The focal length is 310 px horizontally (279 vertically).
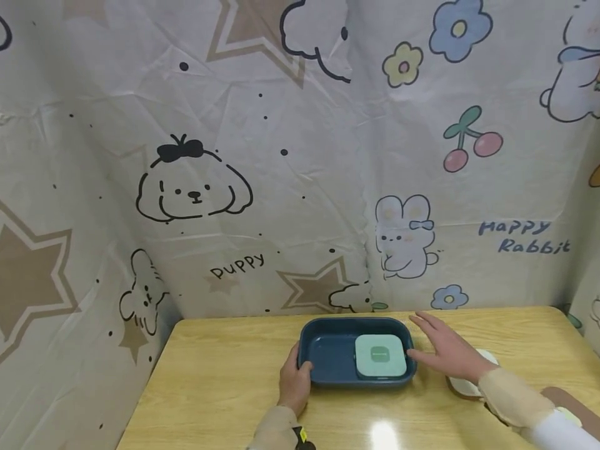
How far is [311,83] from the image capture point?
49.6cm

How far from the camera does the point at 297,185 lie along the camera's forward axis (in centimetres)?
61.4

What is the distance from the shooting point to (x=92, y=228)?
0.627 metres

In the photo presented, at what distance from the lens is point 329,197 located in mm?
618

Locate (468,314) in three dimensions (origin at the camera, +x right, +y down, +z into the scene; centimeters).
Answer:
(42.9, 25.2, 77.2)

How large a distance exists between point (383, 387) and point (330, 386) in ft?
0.367

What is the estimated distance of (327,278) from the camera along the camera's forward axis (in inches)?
29.56

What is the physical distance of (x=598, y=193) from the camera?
62.0 cm

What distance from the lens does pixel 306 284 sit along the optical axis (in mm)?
766

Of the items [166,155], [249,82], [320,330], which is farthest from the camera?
[320,330]

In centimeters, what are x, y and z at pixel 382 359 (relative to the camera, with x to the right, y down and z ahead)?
(18.2, 33.0, 67.9)

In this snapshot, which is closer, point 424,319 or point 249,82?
point 249,82

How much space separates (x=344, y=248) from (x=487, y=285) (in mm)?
393

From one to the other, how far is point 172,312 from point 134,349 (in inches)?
8.11

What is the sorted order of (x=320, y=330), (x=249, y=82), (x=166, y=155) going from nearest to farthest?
(x=249, y=82), (x=166, y=155), (x=320, y=330)

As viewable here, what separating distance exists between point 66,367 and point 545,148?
93.7 cm

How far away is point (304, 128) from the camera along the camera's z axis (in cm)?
54.8

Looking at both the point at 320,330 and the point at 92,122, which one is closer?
the point at 92,122

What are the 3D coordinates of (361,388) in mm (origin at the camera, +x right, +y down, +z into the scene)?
(130, 383, 649)

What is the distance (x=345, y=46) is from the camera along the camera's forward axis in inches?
18.53

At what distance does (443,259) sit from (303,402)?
46.2cm

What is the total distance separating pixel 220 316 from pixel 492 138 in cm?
80.4

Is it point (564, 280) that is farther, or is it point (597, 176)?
point (564, 280)
